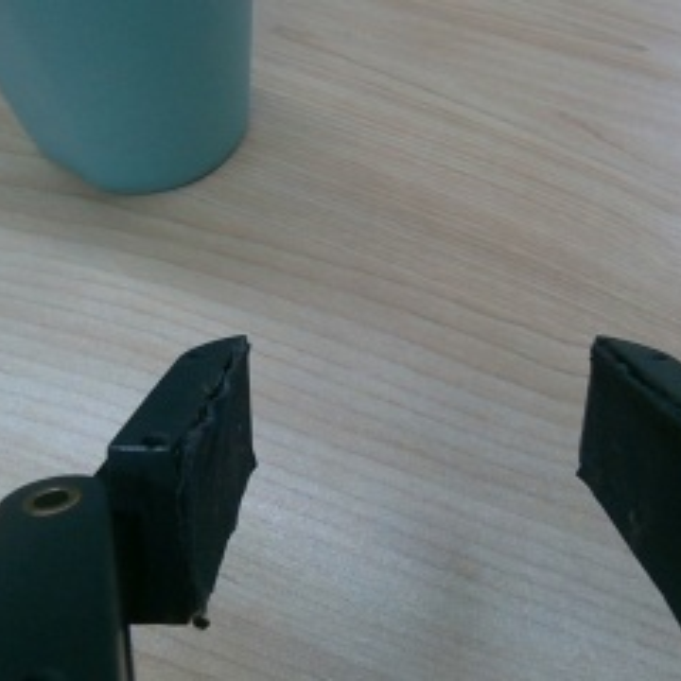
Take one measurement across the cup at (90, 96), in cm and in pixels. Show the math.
Real size ≈ 6.8 cm
Opposite edges: (4, 96), (248, 96)
Apparent size = 248 − 4 = 244 px
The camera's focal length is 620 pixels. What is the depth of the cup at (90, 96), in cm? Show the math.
Depth = focal length × real size ÷ apparent size = 620 × 6.8 ÷ 244 = 17.3 cm
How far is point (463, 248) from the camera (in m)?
0.191
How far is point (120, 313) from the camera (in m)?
0.170
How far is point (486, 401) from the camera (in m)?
0.164
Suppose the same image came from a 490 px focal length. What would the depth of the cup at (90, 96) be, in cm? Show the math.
Depth = focal length × real size ÷ apparent size = 490 × 6.8 ÷ 244 = 13.7 cm
